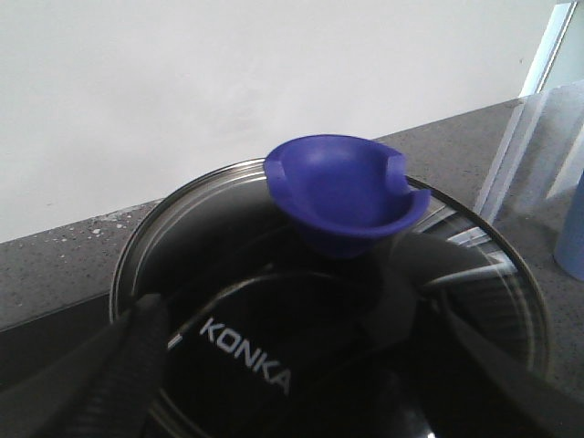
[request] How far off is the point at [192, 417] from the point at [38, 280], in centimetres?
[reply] 28.3
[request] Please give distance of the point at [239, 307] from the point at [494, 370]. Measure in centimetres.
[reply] 9.7
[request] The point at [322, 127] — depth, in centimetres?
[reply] 52.3
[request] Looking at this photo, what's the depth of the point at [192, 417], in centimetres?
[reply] 13.6
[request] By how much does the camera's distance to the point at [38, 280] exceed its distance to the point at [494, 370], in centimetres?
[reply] 28.4
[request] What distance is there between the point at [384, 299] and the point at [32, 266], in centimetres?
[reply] 32.2
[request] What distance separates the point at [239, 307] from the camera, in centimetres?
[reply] 15.7
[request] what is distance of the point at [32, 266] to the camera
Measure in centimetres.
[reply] 37.0
